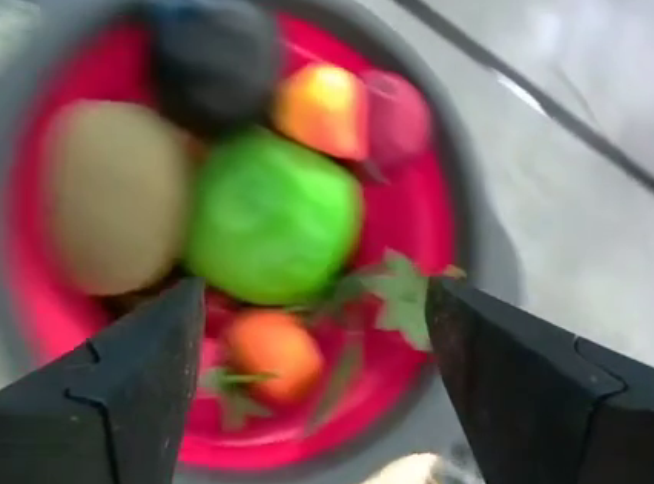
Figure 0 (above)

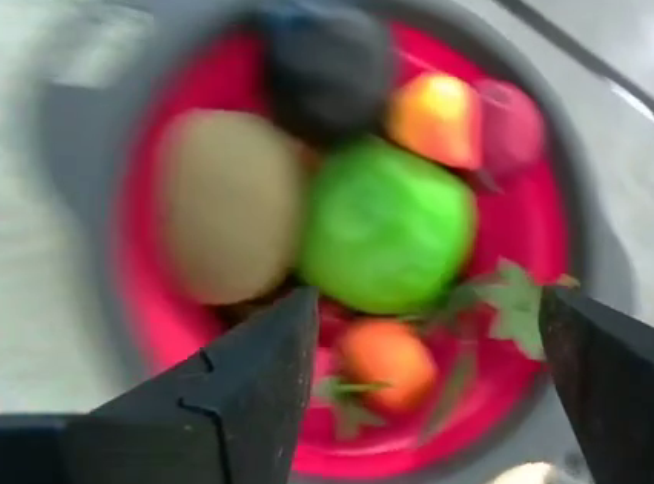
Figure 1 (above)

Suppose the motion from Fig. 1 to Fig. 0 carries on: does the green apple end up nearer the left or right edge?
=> left
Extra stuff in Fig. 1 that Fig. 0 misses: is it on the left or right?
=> left
